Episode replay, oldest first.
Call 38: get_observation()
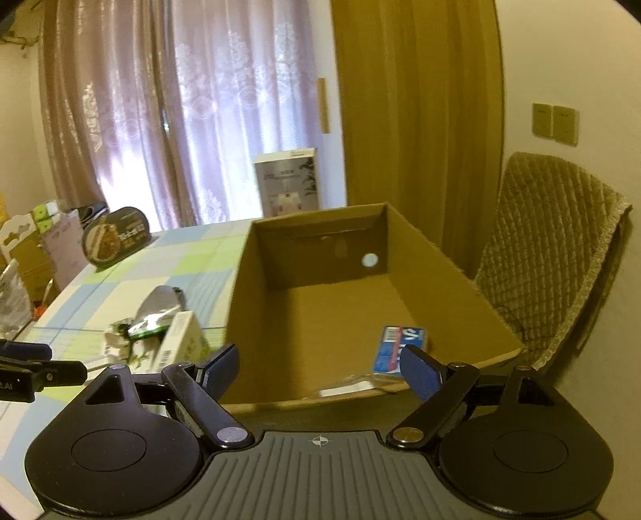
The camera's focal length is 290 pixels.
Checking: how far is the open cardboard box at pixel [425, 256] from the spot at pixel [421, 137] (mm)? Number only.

552

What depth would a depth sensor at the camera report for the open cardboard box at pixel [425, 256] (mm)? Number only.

335

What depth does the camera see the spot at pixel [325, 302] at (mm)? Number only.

467

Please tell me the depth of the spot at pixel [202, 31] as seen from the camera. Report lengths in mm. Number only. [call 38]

1111

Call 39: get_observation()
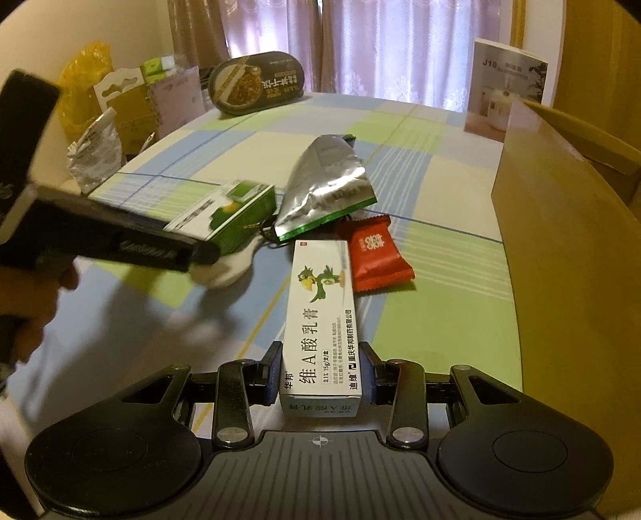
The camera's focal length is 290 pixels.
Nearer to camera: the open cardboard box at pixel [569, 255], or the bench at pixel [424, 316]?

open cardboard box

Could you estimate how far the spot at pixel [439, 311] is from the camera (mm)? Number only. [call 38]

315

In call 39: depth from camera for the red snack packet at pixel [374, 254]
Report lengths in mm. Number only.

221

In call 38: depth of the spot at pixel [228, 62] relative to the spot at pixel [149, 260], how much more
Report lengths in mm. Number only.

564

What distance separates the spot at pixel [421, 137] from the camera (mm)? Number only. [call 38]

727

